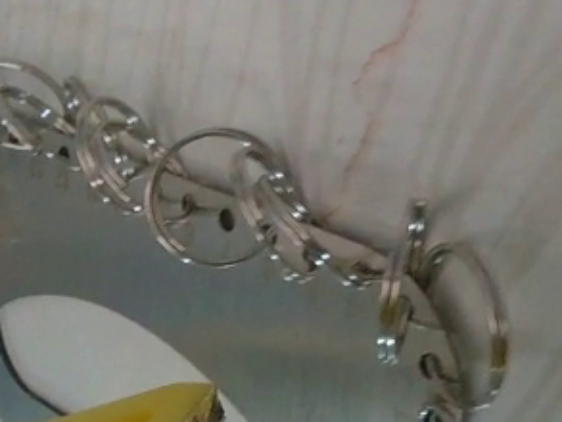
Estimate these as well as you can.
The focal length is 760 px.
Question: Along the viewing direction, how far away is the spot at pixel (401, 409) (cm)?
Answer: 11.9

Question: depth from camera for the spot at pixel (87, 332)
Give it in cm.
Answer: 17.6

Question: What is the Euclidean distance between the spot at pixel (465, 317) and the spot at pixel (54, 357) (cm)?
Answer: 11.1

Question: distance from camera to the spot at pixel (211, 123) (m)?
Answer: 0.142

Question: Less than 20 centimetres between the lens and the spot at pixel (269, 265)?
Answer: yes

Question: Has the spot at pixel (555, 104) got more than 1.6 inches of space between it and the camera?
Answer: yes

